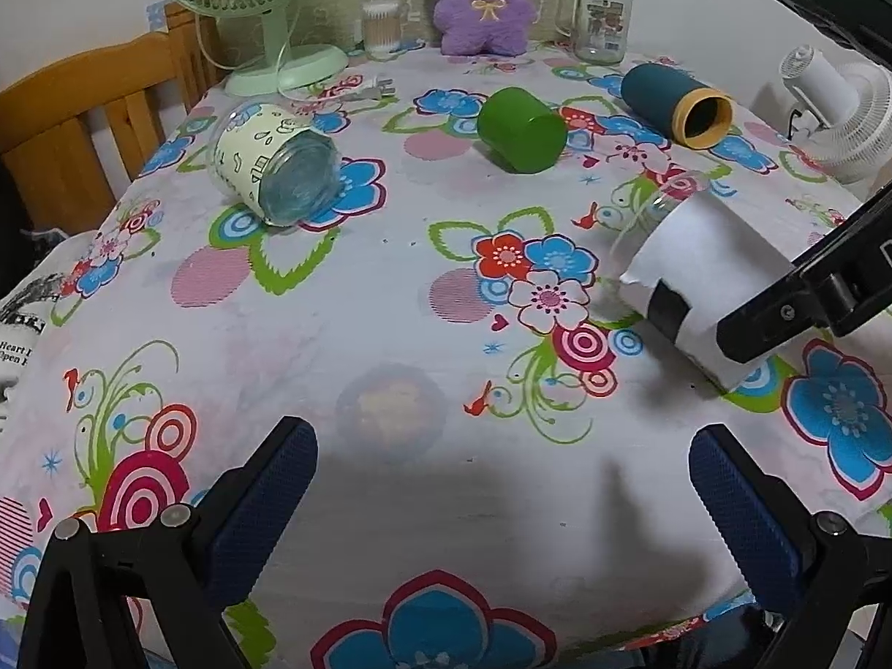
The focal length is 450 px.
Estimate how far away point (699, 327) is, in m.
0.17
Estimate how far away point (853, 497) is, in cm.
14.3
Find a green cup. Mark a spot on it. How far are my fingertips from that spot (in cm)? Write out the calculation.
Where the fingertips would meet: at (499, 409), depth ≈ 13.1 cm
Green cup: at (518, 126), depth ≈ 28.7 cm
Forward = object depth - fingertip depth = 28.7 - 13.1 = 15.6 cm
Right of the fingertips ≈ 1.2 cm
Down from the fingertips ≈ -14.6 cm
Straight-line distance = √(forward² + right² + down²) = √(15.6² + 1.2² + (-14.6)²) = 21.4 cm
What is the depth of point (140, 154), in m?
0.56
